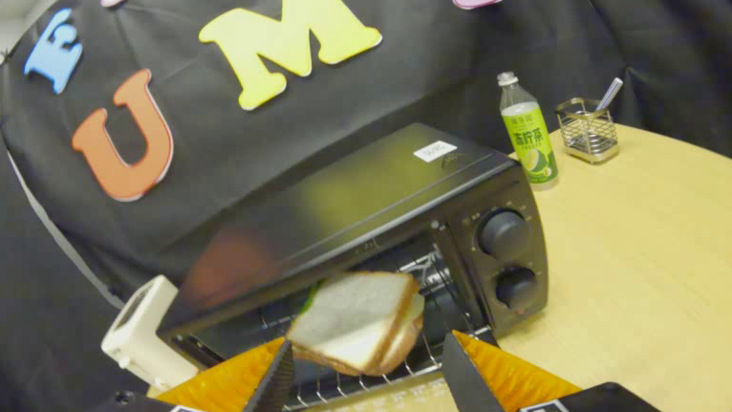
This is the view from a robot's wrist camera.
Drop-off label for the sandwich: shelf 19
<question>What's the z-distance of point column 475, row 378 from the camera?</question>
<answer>0.096m.</answer>
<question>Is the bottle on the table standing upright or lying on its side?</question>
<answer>Standing upright</answer>
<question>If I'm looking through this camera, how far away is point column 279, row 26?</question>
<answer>0.548m.</answer>
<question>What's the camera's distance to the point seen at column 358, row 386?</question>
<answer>0.238m.</answer>
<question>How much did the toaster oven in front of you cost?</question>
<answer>I can't tell its price from the photo.</answer>
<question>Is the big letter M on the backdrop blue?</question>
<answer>No, the letter M is yellow.</answer>
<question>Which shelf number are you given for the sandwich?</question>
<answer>Shelf 19</answer>
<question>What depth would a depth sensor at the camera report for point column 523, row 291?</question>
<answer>0.205m.</answer>
